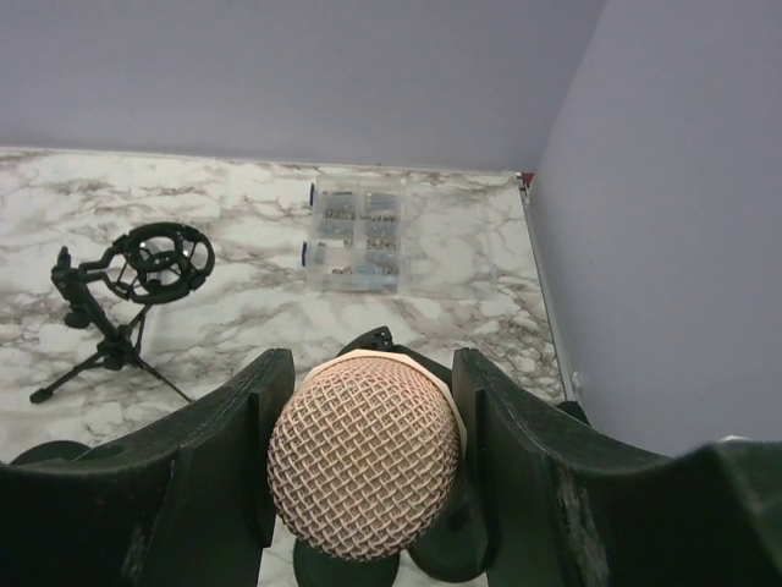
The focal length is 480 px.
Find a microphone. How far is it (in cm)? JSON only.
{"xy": [368, 443], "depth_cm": 10.4}
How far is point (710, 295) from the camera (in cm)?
43.8
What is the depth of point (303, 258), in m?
0.671
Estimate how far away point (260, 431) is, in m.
0.110
